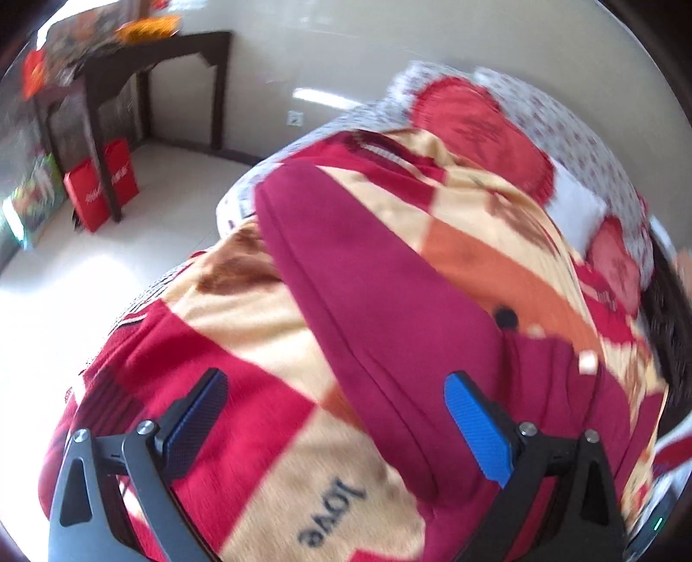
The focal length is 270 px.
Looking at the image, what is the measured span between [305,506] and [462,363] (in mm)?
139

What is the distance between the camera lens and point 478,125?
0.504m

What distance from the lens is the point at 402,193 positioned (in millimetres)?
285

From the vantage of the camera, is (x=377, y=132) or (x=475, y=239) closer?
(x=475, y=239)

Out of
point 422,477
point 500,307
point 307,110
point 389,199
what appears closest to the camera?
point 422,477

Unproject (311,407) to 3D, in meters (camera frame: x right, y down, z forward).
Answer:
(-0.014, 0.070, 0.155)

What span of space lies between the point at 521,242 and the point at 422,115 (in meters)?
0.527

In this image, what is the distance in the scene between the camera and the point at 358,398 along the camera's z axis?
0.145 meters

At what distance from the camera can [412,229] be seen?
0.251m

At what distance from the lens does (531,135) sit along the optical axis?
1.732 feet

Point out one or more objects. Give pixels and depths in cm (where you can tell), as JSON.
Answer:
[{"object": "blanket", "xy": [242, 302], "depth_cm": 19.1}, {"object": "dark wooden table", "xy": [143, 69]}]

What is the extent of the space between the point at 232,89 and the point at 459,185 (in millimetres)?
1424

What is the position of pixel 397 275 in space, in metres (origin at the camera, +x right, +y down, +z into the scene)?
(0.052, -0.017, 0.214)

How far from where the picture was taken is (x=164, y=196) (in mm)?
1039

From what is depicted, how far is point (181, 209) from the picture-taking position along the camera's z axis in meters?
1.009

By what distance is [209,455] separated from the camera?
126mm

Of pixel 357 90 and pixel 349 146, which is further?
pixel 357 90

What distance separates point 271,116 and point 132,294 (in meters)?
1.086
